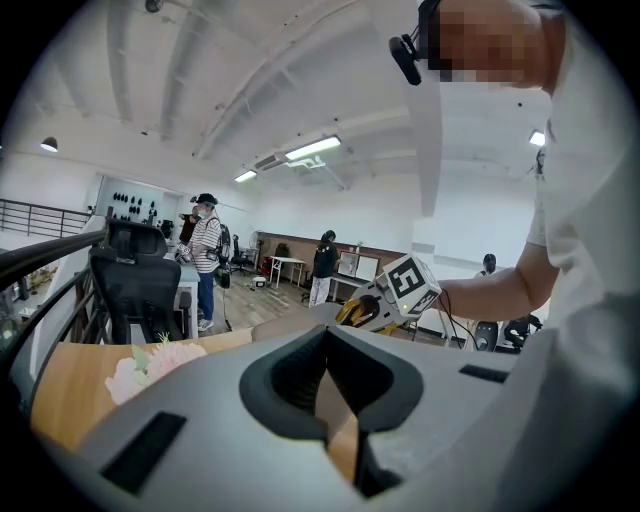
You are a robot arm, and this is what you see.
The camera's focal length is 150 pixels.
Distance of the spot at pixel (x=309, y=190) from the lens? [centimeters] -> 419 cm.
From where this photo was taken, how far away is the spot at pixel (x=417, y=277)? [centimeters] -> 20 cm.
Who is nearer to the camera, the spot at pixel (x=206, y=275) or the spot at pixel (x=445, y=204)? -> The spot at pixel (x=206, y=275).
Measure the spot at pixel (x=408, y=198) to the spot at pixel (x=200, y=238), straight line. [centimeters] -> 349 cm.
